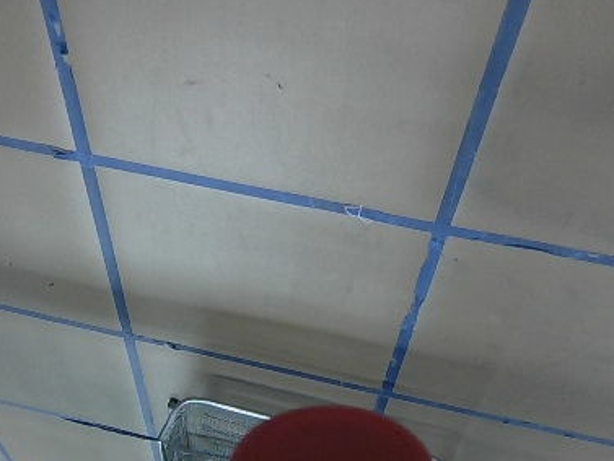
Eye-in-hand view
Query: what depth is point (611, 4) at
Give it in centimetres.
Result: approximately 34.1 centimetres
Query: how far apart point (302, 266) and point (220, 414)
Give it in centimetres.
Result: approximately 22.0 centimetres
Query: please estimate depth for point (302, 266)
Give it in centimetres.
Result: approximately 54.4 centimetres
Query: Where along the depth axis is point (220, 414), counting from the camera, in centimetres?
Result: approximately 69.1 centimetres
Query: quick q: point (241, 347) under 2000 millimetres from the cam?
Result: yep
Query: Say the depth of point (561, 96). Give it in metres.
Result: approximately 0.385 metres
